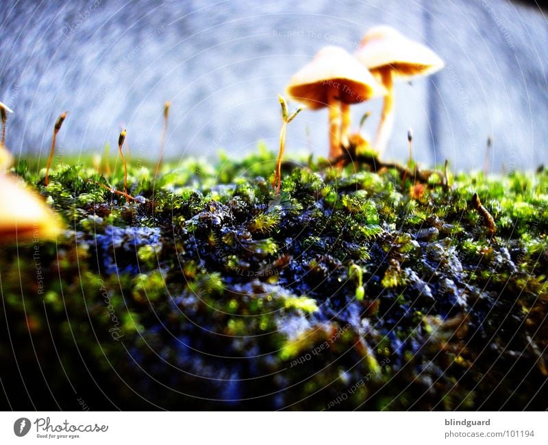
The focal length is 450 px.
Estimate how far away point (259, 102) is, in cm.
8.2
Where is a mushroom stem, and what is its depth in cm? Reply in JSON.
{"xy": [385, 113], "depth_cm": 9.9}
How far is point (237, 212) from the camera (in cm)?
6.3
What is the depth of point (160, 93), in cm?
8.8
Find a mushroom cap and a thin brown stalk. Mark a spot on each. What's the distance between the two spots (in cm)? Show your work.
Mushroom cap: at (333, 77), depth ≈ 7.9 cm
Thin brown stalk: at (163, 138), depth ≈ 7.2 cm
Difference in the image plane ≈ 3.1 cm
Depth difference = 7.9 - 7.2 = 0.7 cm
Distance = √(difference in the image plane² + depth difference²) = √(3.1² + 0.7²) = 3.2 cm
